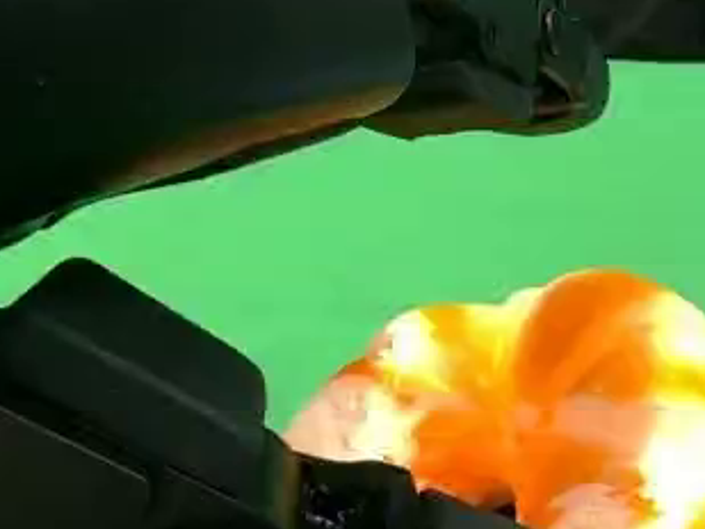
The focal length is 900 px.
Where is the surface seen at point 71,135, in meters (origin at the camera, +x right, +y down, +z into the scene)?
(-0.020, -0.009, 0.067)

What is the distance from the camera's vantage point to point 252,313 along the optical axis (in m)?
0.311

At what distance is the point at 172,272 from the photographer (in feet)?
1.162

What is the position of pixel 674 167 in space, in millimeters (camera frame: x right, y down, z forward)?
(133, -40, 365)

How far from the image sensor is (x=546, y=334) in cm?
18.1

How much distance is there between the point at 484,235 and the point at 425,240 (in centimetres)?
2.2

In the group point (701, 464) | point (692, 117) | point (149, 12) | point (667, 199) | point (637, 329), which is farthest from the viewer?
point (692, 117)

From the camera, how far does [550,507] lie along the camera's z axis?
0.151m

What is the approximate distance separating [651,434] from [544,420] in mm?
22

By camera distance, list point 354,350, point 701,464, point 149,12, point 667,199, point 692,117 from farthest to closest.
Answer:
point 692,117 > point 667,199 > point 354,350 > point 701,464 > point 149,12

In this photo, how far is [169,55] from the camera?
7.0 cm

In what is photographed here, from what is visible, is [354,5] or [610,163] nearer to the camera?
[354,5]

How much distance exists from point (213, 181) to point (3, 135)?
38.3 centimetres

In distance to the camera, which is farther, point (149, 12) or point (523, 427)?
point (523, 427)

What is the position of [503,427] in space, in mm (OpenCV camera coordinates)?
(30, 32, 175)

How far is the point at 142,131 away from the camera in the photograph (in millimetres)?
70

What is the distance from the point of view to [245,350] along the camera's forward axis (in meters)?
0.287

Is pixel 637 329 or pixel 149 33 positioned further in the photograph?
pixel 637 329

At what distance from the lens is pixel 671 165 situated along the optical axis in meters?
0.366

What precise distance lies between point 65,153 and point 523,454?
121 millimetres

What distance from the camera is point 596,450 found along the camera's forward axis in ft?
0.507

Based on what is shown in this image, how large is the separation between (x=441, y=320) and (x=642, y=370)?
4.6 cm

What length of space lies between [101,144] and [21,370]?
0.027 metres
